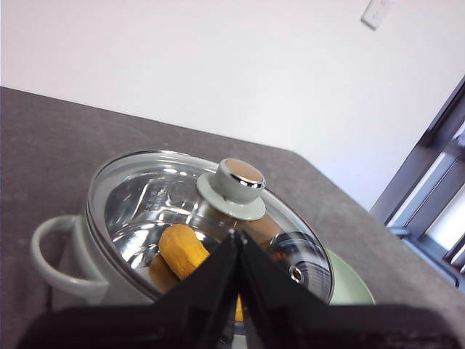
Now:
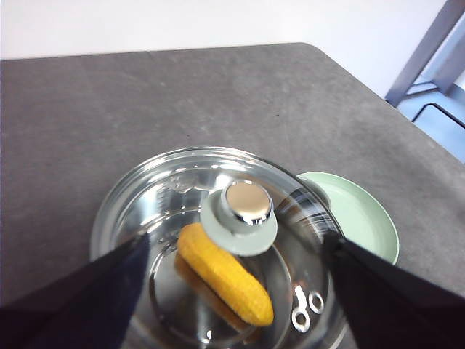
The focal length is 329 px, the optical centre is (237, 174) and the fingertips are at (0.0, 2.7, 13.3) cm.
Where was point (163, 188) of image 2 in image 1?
[157, 190]
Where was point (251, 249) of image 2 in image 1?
[240, 214]
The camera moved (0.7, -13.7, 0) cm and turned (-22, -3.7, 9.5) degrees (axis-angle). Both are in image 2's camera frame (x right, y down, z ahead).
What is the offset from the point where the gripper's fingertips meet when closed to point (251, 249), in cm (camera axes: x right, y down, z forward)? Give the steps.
Same point in image 1: (240, 214)
Lens distortion: small
With the camera's turn undone = (240, 214) rotated by (22, 3.7, -9.5) degrees = (258, 83)
Parallax in y = 83 - 249 = -166 px
Pixels from centre = 83 - 174 = -91 px
Depth = (focal length · move down - pixels from centre · move ahead) / parallax = (329 · (-13.7) - (-91) · 0) / (-166) = (-4507.3 - 0) / (-166) = -4507.3 / (-166) = 27.2 cm
Right of the camera = (x - centre x) · depth / focal length = (251 - 237) · 27.2 / 329 = 1.2 cm
Down from the camera = (y - centre y) · depth / focal length = (249 - 174) · 27.2 / 329 = 6.2 cm
Offset = (right, down, depth) - fingertips = (1.2, 6.2, 27.2) - (0.0, 2.7, 13.3) = (1.2, 3.5, 13.9) cm
If I closed now, would that point be between the fingertips? no
